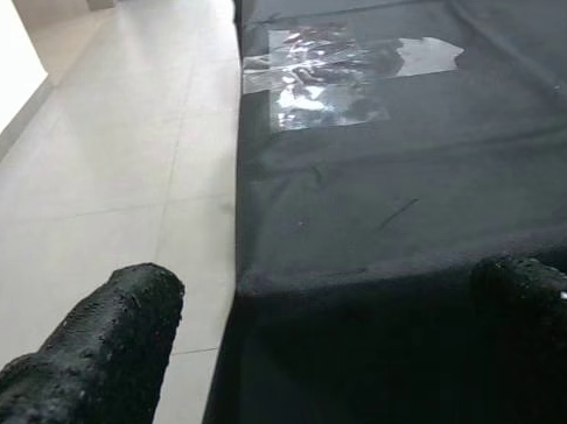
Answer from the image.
how far between pixel (306,275) and pixel (88,359)
In centimeters, please. Just the number. Answer: 11.8
Let me know whether pixel (316,184) is farther from the camera than 50 cm. Write 1 for yes and 0 for no. Answer: 0
how far away is pixel (357,198) from pixel (109,398)
In centimeters, please. Just the number. Answer: 15.7
I'd like the distance from the camera to pixel (357,198). In centimeters, please. Just the number. Answer: 20.8
